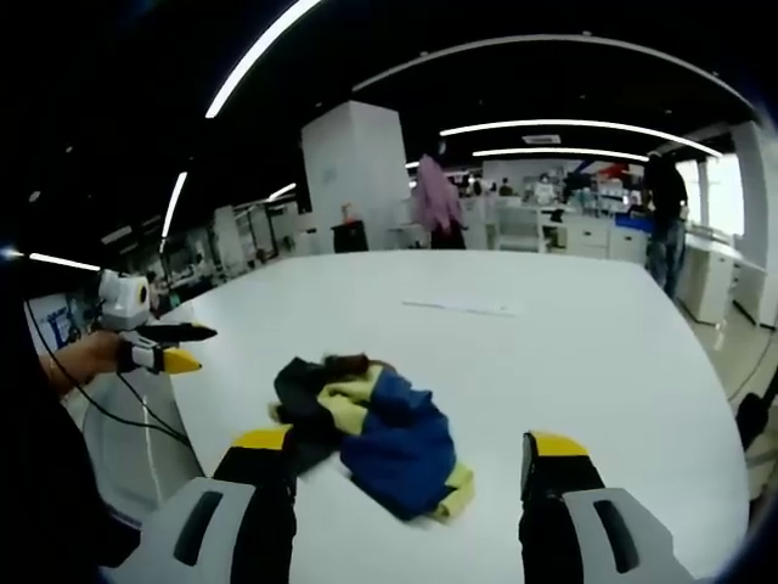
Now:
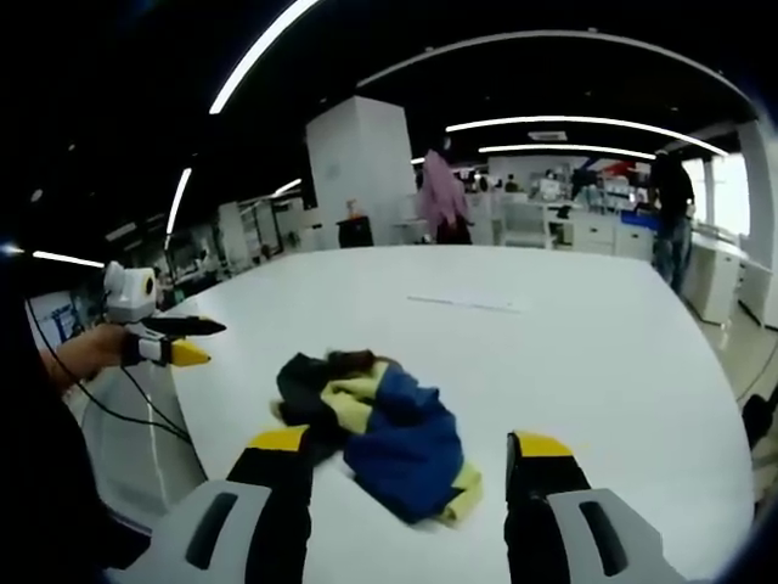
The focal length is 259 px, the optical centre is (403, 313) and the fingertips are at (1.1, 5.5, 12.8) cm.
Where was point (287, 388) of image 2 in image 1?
[284, 391]
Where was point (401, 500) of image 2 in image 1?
[396, 498]
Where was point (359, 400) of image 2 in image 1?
[355, 403]
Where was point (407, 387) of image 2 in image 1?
[401, 389]
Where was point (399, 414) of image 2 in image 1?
[393, 416]
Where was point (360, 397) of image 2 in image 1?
[356, 399]
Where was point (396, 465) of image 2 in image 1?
[390, 464]
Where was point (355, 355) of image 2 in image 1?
[351, 359]
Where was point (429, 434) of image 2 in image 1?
[422, 435]
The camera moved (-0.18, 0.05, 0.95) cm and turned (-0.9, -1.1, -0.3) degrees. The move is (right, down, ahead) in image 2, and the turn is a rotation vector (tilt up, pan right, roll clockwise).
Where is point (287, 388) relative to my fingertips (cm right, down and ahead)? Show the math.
Same point in image 1: (284, 391)
Lens distortion: too large to triangulate
Estimated depth ≈ 30.5 cm
Right of the camera ≈ -15.2 cm
Down from the camera ≈ 9.9 cm
From the fingertips = (right, down, depth) - fingertips = (-15.2, 9.9, 30.5) - (1.1, 5.5, 12.8) = (-16.3, 4.4, 17.7) cm
If I closed now, would that point be between the fingertips? no
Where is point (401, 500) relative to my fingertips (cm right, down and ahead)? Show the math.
Same point in image 1: (396, 498)
Lens distortion: too large to triangulate
Estimated depth ≈ 18.5 cm
Right of the camera ≈ -0.1 cm
Down from the camera ≈ 16.5 cm
From the fingertips = (right, down, depth) - fingertips = (-0.1, 16.5, 18.5) - (1.1, 5.5, 12.8) = (-1.2, 11.0, 5.7) cm
If I closed now, would that point be between the fingertips? no
